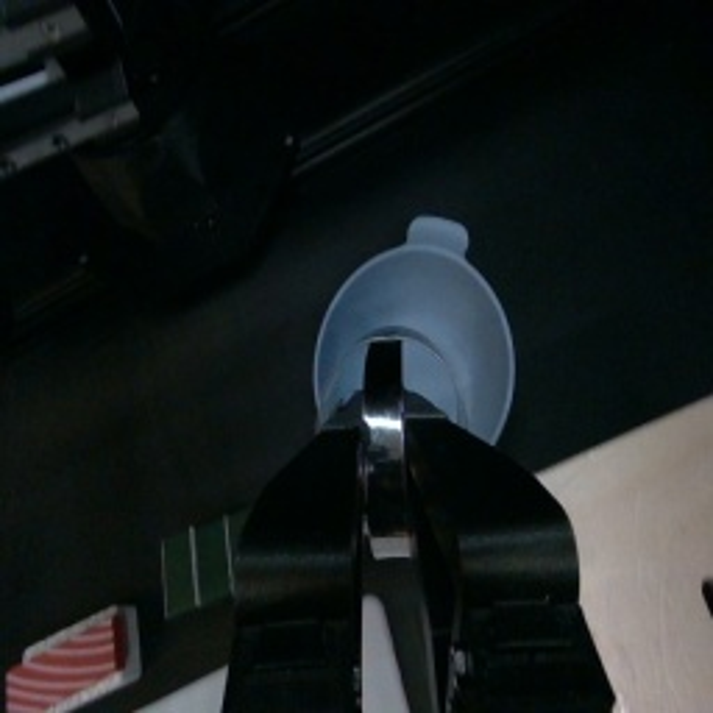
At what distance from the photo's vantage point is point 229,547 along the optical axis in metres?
0.300
